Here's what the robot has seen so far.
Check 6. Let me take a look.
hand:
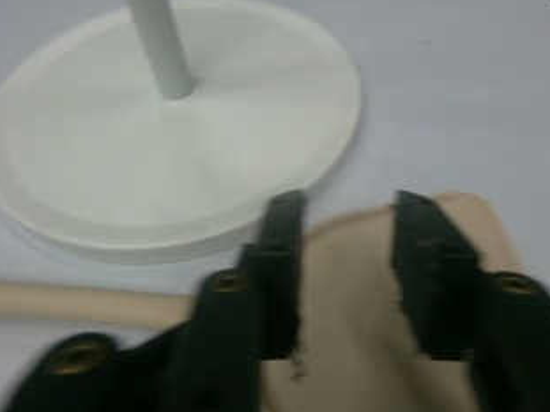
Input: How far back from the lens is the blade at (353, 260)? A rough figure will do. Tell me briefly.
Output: About 16 centimetres from the camera.
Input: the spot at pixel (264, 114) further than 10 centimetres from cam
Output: yes
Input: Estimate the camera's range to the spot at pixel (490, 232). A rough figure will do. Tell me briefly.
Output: About 17 centimetres.
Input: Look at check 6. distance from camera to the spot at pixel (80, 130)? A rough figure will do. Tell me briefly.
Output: 22 centimetres, roughly.
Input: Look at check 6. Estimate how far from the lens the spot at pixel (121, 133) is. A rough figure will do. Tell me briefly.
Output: Its depth is about 22 centimetres.
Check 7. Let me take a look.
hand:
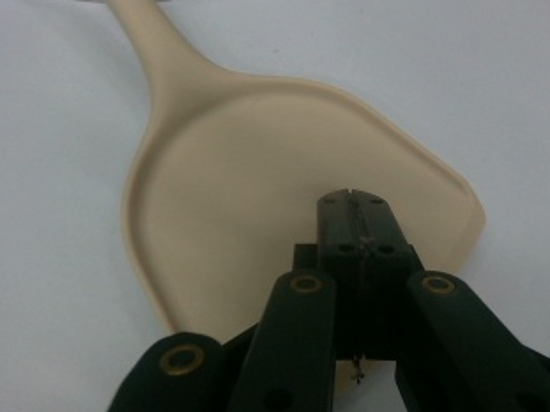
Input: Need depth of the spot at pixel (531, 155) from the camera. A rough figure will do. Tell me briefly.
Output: 15 centimetres, roughly.
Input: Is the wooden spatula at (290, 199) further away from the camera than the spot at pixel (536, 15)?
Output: no
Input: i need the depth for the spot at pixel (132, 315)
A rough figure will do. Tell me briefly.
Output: I'd say 11 centimetres.
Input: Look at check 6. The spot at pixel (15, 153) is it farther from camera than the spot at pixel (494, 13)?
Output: no
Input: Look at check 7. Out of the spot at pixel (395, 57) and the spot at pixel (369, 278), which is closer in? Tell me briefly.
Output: Pretty sure it's the spot at pixel (369, 278).
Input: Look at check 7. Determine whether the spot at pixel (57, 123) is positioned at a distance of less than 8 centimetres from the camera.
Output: no
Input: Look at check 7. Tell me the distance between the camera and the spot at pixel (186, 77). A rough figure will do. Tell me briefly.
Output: Approximately 14 centimetres.
